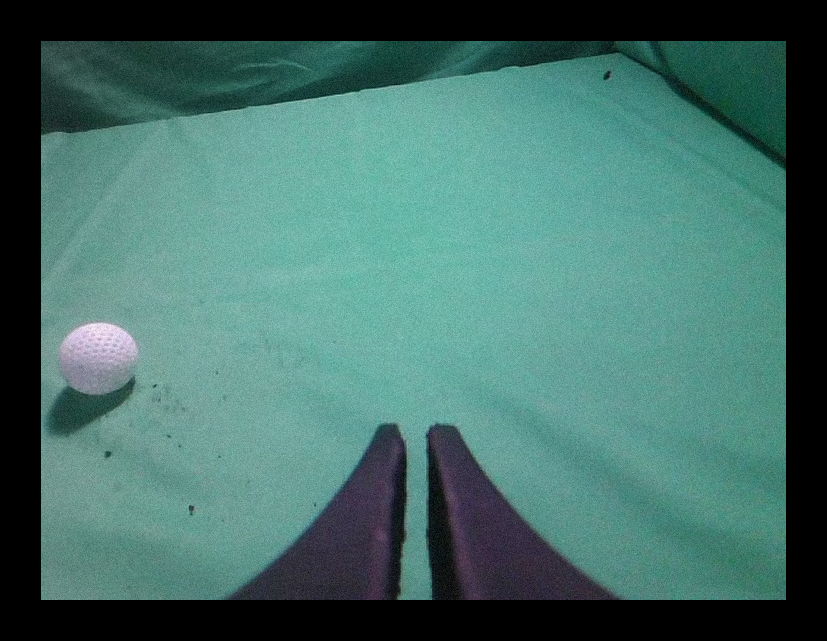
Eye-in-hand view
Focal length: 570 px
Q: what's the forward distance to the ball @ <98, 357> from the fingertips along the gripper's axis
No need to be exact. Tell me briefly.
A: 18 centimeters ahead.
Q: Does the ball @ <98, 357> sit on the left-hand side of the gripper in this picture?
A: Yes.
